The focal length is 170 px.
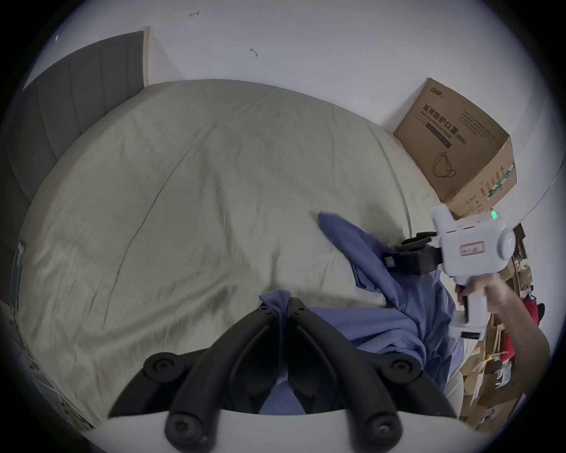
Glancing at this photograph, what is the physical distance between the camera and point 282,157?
0.302 meters

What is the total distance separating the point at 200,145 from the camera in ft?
0.871

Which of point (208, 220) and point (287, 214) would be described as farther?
point (287, 214)

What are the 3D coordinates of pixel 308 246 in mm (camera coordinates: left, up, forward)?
(-33, -26, 217)

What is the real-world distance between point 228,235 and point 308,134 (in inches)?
13.48

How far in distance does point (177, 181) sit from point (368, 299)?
1.059 ft

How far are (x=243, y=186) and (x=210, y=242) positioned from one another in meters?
0.099

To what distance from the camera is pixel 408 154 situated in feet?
2.180

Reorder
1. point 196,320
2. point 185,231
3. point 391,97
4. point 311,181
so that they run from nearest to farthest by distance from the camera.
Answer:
point 196,320
point 185,231
point 311,181
point 391,97

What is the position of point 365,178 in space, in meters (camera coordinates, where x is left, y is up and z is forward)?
(-0.192, 0.114, 0.352)

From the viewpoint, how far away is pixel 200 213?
0.199 meters

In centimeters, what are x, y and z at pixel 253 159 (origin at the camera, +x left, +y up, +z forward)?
(5.2, 11.9, 27.7)

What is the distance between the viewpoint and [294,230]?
224 mm

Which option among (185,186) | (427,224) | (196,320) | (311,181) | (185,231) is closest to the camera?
(196,320)

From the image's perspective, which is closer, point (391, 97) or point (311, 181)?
point (311, 181)

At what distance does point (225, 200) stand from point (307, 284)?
0.500 ft

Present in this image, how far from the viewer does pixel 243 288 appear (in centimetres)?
16.8

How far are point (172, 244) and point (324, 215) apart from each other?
20.6 centimetres

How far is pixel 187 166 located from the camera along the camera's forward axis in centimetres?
23.3

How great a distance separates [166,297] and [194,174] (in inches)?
7.12

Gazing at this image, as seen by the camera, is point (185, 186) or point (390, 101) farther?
point (390, 101)

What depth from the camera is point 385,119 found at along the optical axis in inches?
29.58

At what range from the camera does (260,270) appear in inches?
7.23
